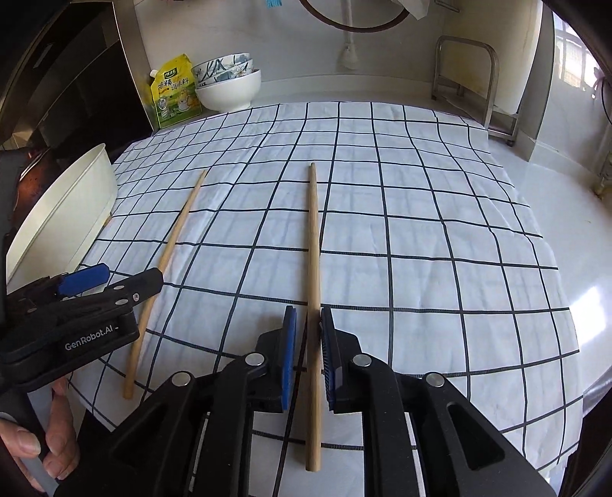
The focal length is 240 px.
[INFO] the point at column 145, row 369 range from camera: 11.6 centimeters
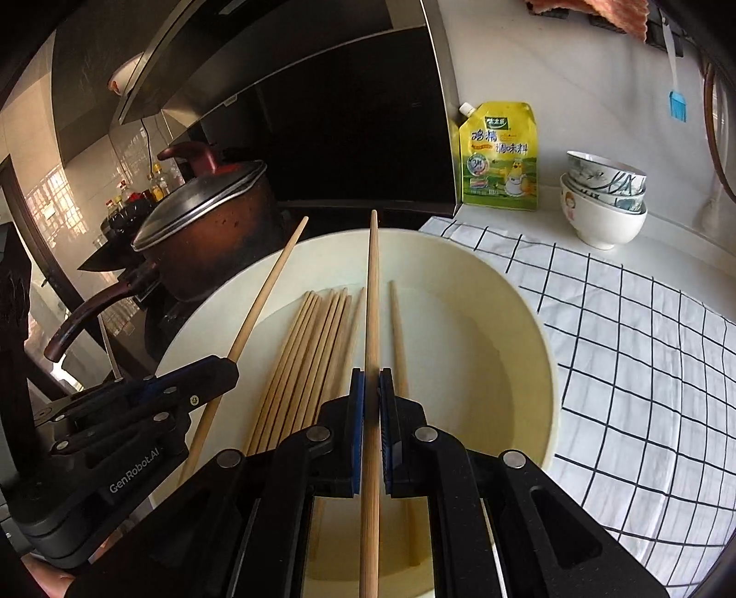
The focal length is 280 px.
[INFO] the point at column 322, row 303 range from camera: 28.1 centimeters
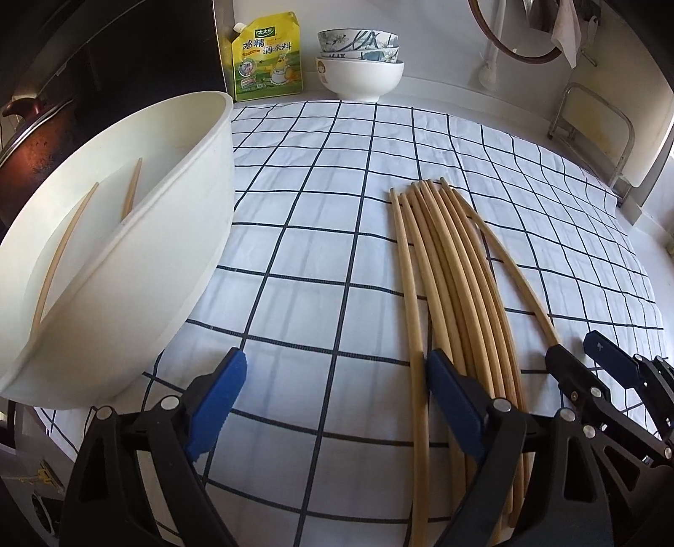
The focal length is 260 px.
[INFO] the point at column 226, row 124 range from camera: 10.1 centimeters
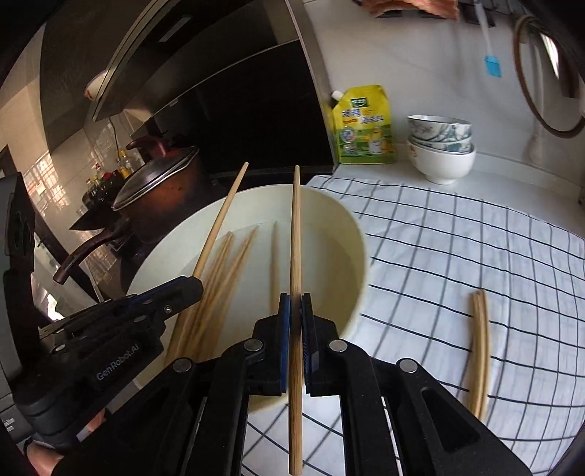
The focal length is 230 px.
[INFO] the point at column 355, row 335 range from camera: 20.8 centimeters
